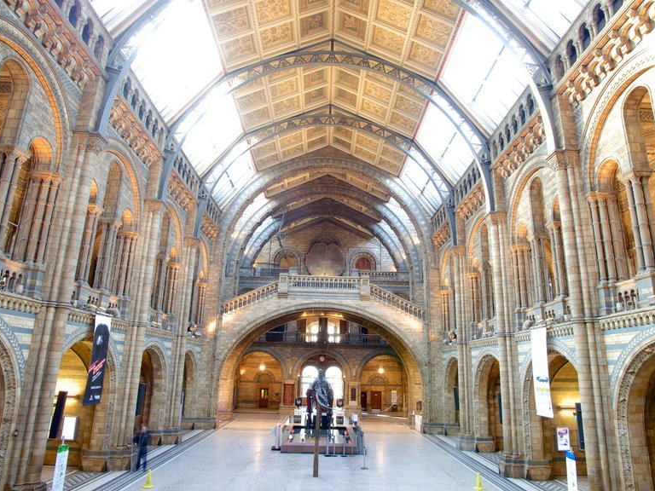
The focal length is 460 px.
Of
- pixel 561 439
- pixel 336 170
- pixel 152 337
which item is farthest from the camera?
pixel 336 170

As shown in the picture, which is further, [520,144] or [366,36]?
[366,36]

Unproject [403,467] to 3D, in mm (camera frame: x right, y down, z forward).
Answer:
(2828, 8198, 17110)

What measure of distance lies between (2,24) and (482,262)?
1902 centimetres

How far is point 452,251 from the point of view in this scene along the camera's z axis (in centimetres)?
2453

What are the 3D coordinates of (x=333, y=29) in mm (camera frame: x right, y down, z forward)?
(258, -9555, 20545)

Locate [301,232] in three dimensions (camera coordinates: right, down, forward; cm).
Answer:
(-244, -126, 4427)

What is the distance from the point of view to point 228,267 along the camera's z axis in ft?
110

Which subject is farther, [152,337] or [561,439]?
[152,337]

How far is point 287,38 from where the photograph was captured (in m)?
20.2

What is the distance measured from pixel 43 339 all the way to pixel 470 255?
1864 centimetres

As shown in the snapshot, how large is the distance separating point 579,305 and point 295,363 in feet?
96.8

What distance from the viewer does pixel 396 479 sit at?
1514 cm

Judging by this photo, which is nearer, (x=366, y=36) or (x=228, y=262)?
(x=366, y=36)

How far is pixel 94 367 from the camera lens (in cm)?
1401

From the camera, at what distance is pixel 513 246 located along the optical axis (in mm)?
17925

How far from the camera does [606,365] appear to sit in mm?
11623

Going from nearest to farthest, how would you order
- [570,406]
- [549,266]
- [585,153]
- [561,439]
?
[561,439] < [585,153] < [570,406] < [549,266]

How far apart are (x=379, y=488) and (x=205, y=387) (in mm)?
15603

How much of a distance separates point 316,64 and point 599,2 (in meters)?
12.1

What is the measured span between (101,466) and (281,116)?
60.4 feet

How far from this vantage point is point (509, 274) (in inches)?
716

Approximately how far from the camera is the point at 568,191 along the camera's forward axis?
13.4m
